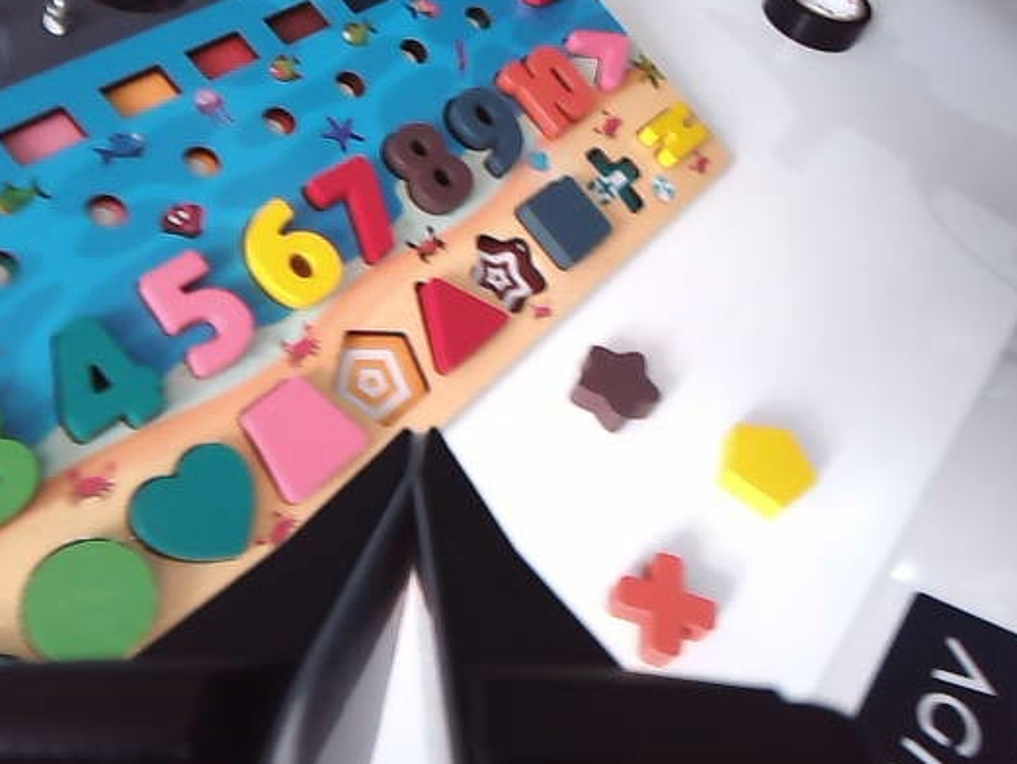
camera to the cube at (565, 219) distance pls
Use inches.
15.9 in
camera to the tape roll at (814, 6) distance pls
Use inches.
24.1 in
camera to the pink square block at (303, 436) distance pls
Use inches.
12.1 in
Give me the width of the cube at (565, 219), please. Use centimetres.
3.6 cm
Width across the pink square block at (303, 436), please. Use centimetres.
3.2 cm
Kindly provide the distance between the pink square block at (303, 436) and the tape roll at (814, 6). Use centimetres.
49.6 cm
